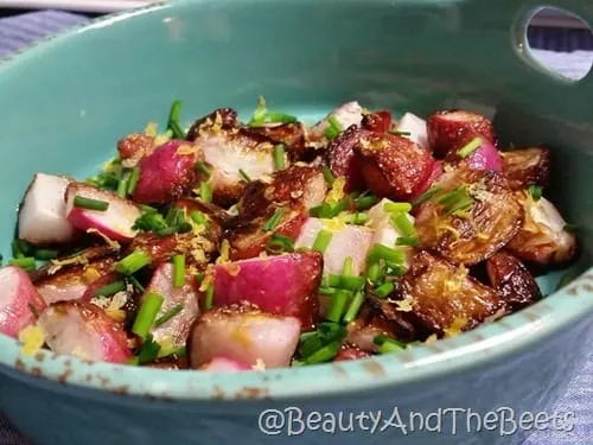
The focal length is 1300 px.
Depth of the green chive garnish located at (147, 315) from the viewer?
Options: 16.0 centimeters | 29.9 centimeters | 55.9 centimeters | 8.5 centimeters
29.9 centimeters
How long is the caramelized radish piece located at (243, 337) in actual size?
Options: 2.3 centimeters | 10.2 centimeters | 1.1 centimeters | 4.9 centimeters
2.3 centimeters
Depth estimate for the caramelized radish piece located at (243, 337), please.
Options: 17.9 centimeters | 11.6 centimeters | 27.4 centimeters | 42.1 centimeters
27.4 centimeters
